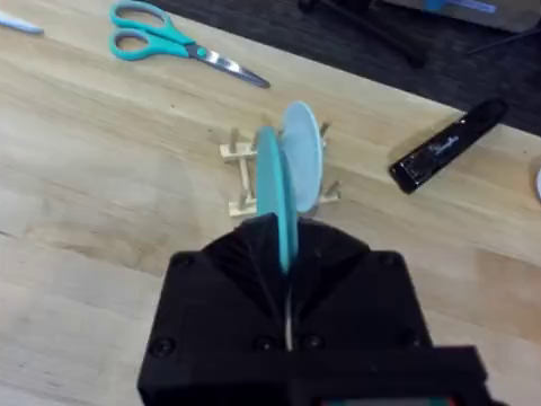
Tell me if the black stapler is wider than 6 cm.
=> Nope.
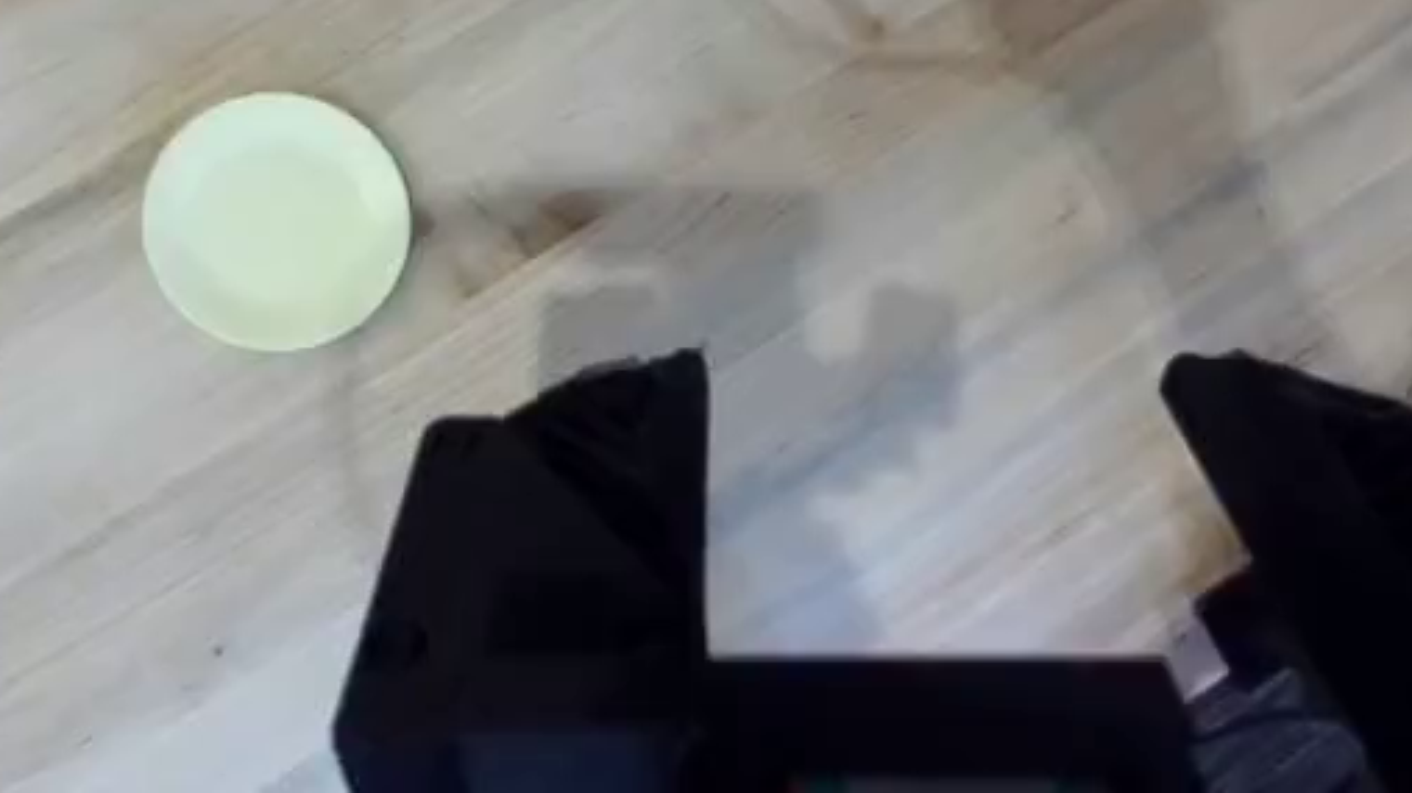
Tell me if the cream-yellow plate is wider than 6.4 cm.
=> Yep.
